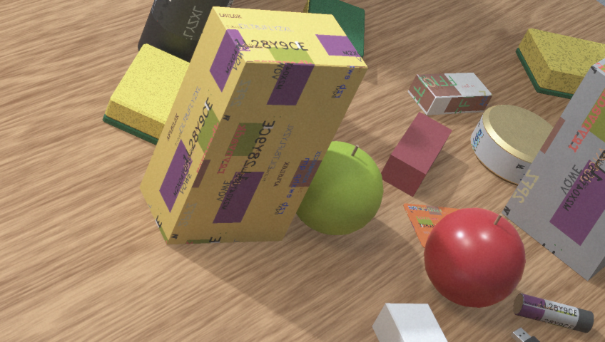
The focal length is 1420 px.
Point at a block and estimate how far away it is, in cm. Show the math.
Pixel: (415, 154)
Edges: (398, 143), (432, 164)
Span in the image = sqrt((432 - 398)^2 + (164 - 143)^2) = 40 px
Real span: about 3.5 cm
Depth = focal length * real span / span in the image = 1420 * 3.5 / 40 = 124.2 cm
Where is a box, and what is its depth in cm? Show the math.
Pixel: (449, 93)
Edges: (410, 95), (489, 92)
Span in the image = sqrt((489 - 410)^2 + (95 - 92)^2) = 79 px
Real span: about 7.9 cm
Depth = focal length * real span / span in the image = 1420 * 7.9 / 79 = 142.0 cm
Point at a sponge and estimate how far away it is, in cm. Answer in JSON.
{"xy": [146, 94], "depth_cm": 115.5}
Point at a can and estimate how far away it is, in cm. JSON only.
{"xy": [509, 140], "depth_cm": 129.2}
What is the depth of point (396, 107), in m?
1.332
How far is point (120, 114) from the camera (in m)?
1.140
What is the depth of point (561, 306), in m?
1.158
